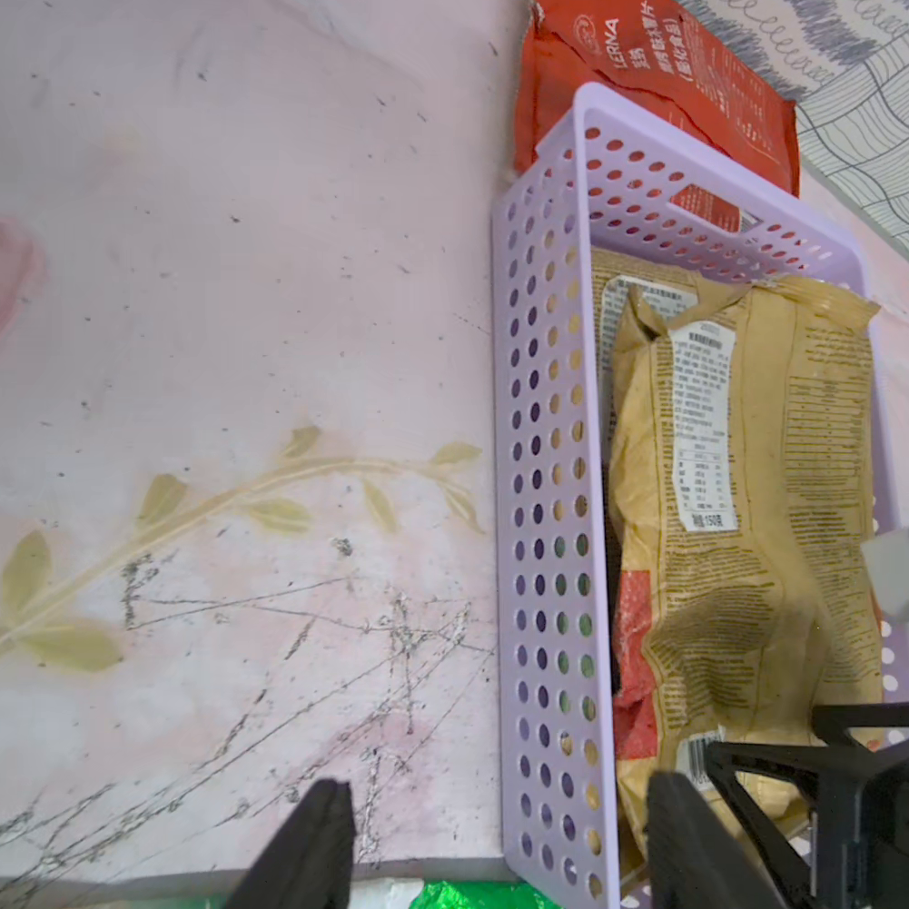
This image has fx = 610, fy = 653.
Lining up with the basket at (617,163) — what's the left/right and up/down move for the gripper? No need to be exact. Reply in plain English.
Go 59 mm right and 75 mm up.
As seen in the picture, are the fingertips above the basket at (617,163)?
No.
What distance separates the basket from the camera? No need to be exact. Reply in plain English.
The basket sits about 314 mm away.
